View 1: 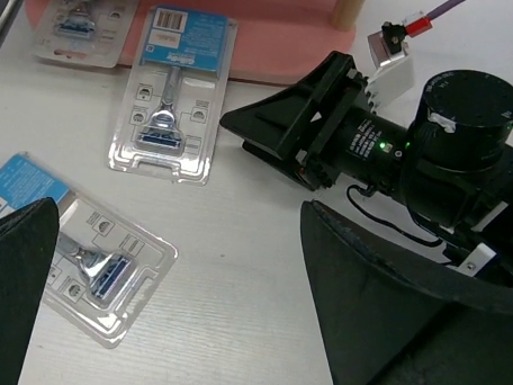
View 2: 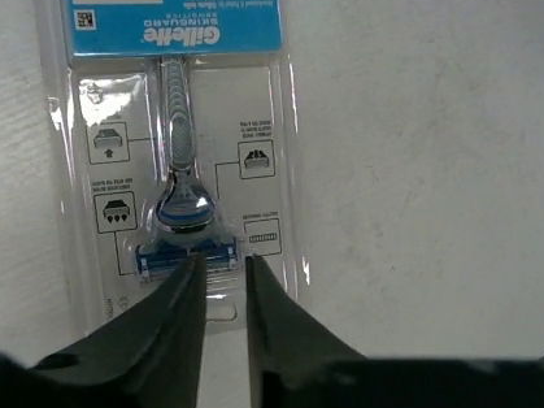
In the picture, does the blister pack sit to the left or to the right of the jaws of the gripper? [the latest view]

Left

